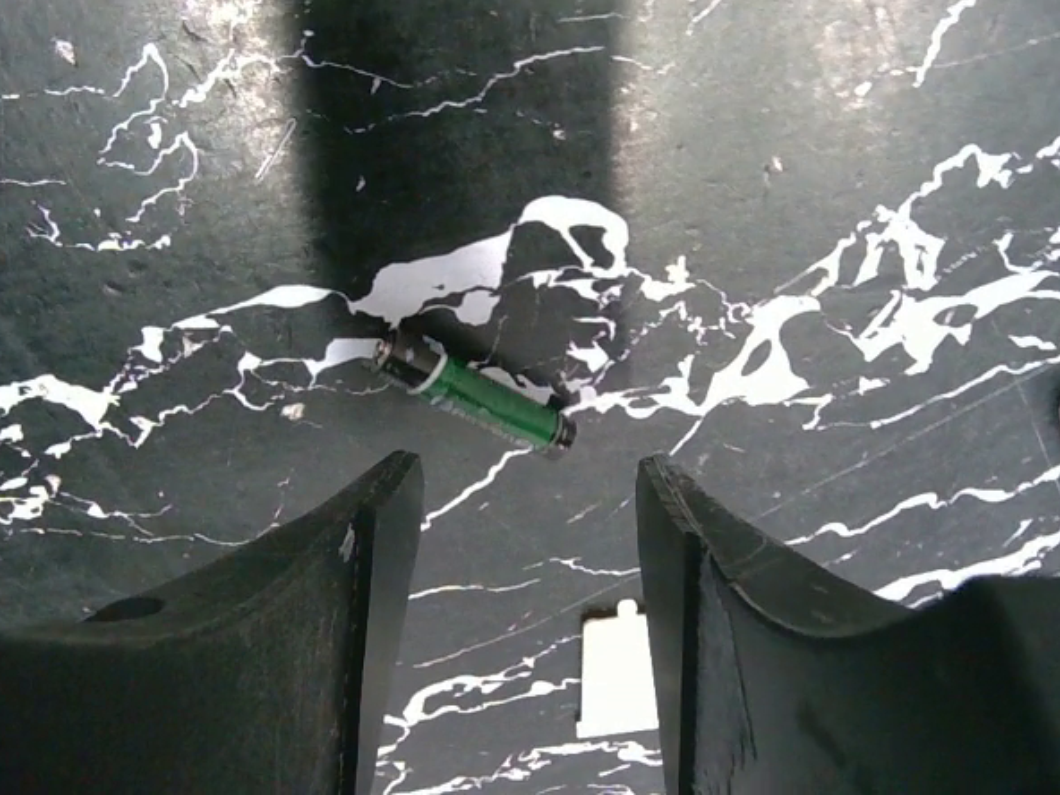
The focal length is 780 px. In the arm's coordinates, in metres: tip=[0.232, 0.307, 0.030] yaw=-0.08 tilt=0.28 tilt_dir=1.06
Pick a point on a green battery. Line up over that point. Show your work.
Green battery: at (414, 364)
Going straight down, the gripper lands at: (520, 438)
Offset right in the image ≈ -0.019 m
Offset up in the image ≈ 0.020 m
Image right, in the arm's axes = (cos(yaw), sin(yaw)) = (cos(-0.08), sin(-0.08)) = (0.997, -0.080)
Image up, in the arm's axes = (-sin(yaw), cos(yaw)) = (0.080, 0.997)
Move = offset right · image right + offset up · image up = -0.019 · (0.997, -0.080) + 0.020 · (0.080, 0.997) = (-0.017, 0.021) m
Goal = tip + move = (0.232, 0.307) + (-0.017, 0.021) = (0.215, 0.328) m
Distance to move = √((-0.017)² + 0.021²) = 0.027 m
Already lined up (within 0.02 m)? 0.027 ≥ 0.02, so no
